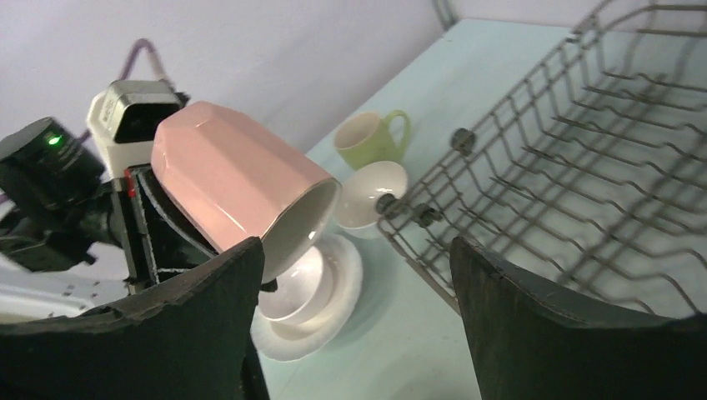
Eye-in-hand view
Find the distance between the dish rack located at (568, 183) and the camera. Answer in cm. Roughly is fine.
approx. 41 centimeters
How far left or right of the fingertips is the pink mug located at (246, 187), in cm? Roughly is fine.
6 centimeters to the left
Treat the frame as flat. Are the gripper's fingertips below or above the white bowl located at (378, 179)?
below
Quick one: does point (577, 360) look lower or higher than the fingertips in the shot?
lower
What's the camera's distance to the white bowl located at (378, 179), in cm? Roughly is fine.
approx. 53 centimeters
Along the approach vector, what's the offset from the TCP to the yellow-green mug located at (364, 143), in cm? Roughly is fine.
approx. 31 centimeters
